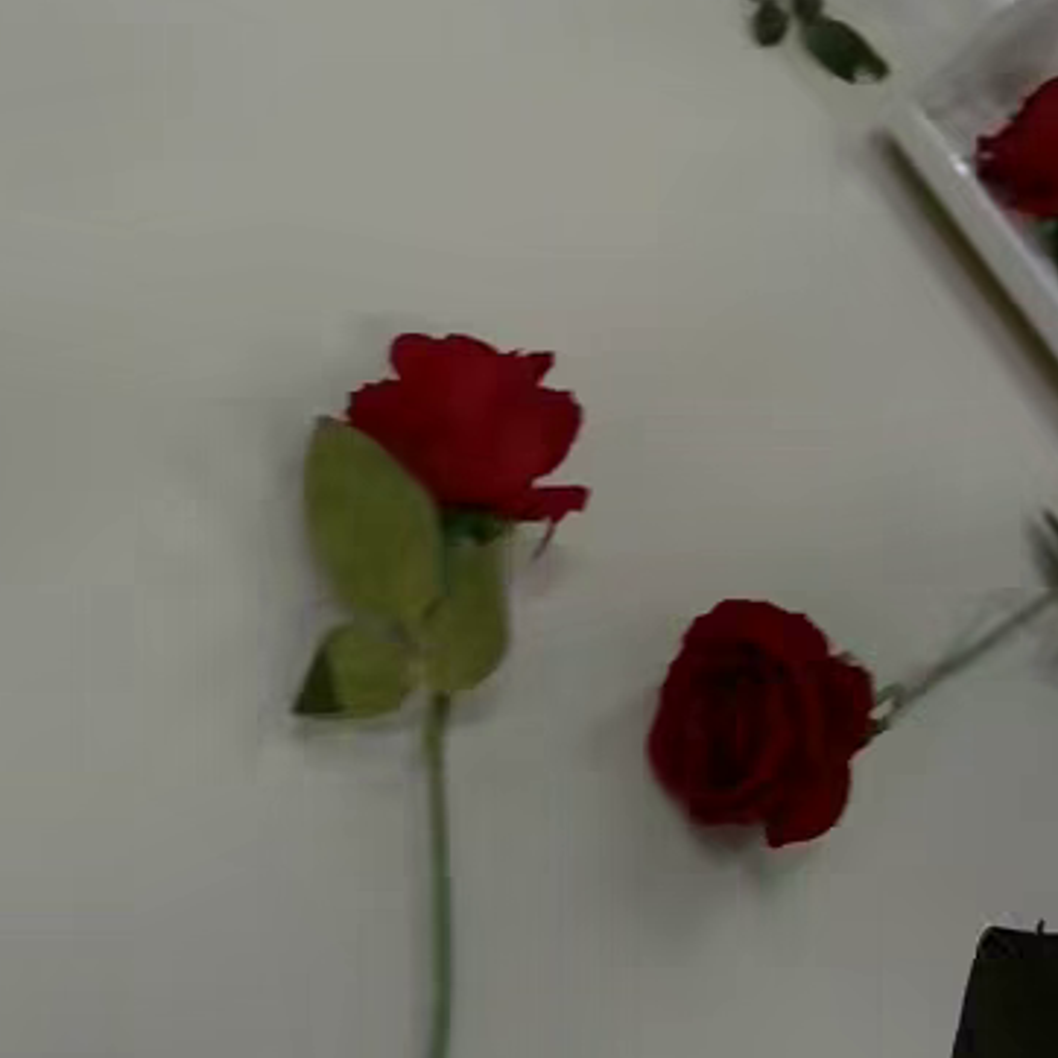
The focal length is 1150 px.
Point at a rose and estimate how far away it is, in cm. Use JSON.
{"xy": [746, 711], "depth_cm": 42.4}
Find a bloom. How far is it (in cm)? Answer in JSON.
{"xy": [1053, 147], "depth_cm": 77.3}
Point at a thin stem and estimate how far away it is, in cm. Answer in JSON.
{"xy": [434, 737], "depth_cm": 39.7}
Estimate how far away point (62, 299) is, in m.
0.396
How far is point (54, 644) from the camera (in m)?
0.344
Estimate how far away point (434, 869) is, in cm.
37.7
